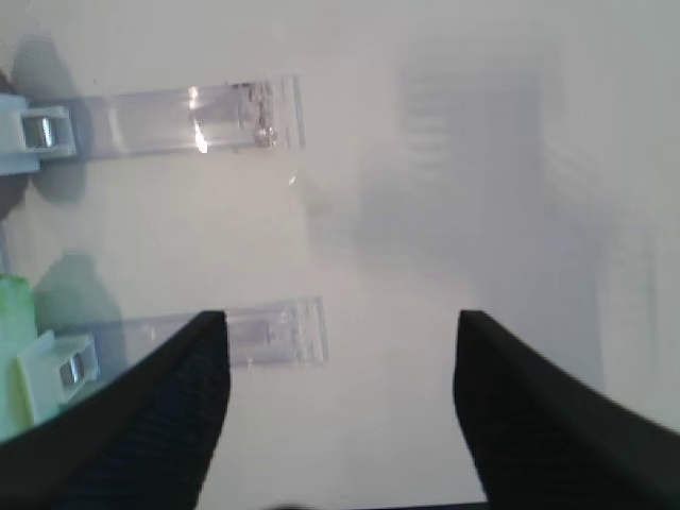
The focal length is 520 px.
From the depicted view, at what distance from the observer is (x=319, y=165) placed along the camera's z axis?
0.914ft

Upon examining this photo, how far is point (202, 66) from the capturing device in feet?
0.88

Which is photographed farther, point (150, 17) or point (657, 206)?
point (657, 206)

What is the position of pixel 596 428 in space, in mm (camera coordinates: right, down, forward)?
(35, 26, 71)

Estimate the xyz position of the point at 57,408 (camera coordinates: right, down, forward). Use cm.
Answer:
(-14.1, 8.4, 25.9)

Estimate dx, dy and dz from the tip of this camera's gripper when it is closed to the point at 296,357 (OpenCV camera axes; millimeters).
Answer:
(-26, 43, 174)

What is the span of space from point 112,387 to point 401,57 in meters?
0.23

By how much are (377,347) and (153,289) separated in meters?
0.13

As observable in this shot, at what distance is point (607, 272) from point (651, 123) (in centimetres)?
8.3

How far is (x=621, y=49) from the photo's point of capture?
0.27m

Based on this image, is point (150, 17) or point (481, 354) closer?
point (481, 354)

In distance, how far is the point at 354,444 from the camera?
305mm

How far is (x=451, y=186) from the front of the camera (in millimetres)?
282

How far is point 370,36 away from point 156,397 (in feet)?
0.76

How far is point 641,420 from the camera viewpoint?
75mm

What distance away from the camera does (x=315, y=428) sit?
30.3cm

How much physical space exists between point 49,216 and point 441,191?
0.695ft

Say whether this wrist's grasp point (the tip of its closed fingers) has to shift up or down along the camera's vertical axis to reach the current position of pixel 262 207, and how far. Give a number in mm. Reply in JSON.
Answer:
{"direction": "up", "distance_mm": 42}

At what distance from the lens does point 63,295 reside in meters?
0.29

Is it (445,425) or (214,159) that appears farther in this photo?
(445,425)

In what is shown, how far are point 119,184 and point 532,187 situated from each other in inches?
8.76

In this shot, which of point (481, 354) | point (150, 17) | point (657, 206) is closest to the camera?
point (481, 354)

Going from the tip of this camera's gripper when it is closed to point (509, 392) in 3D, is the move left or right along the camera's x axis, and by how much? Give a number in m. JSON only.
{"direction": "right", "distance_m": 0.029}

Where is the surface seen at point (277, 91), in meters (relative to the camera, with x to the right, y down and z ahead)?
(-0.034, -0.077, 0.271)

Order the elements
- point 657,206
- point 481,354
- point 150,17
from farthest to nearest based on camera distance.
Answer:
1. point 657,206
2. point 150,17
3. point 481,354

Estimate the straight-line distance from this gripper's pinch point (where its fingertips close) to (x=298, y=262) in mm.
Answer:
167

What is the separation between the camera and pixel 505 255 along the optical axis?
0.949 ft
